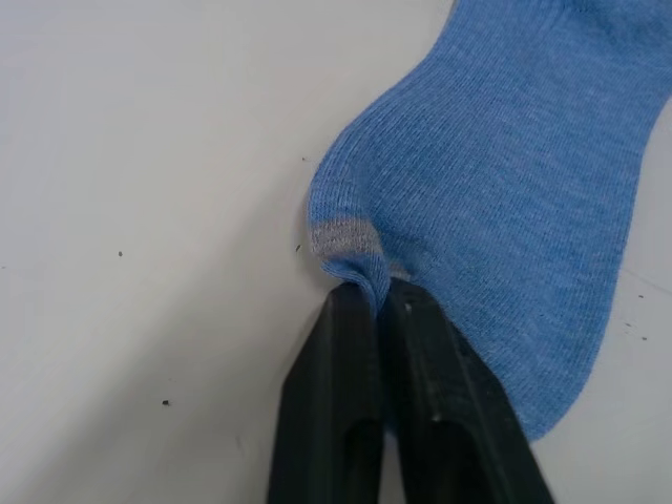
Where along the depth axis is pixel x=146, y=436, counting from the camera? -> 0.089 meters.
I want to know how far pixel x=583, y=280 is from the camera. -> 0.104 meters.
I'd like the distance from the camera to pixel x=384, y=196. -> 0.102 meters.
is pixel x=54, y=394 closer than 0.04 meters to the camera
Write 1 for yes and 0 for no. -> 0
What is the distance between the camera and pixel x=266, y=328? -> 0.099 meters.
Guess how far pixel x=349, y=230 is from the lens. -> 0.093 meters.
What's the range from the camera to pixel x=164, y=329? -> 0.098 meters.
